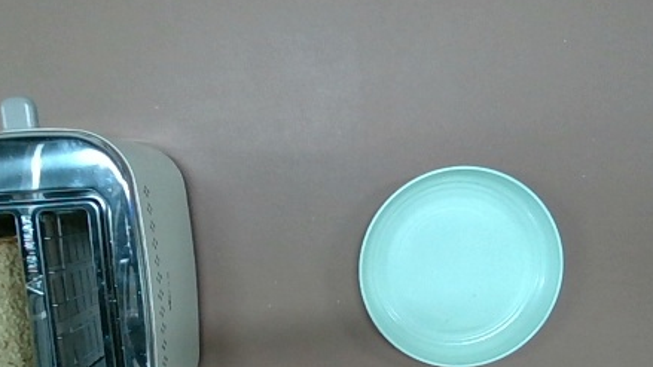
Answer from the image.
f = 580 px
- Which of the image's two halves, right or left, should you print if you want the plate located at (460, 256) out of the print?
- Left.
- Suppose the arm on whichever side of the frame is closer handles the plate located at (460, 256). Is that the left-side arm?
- No.
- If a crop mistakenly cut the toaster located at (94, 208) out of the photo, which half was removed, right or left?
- Left.
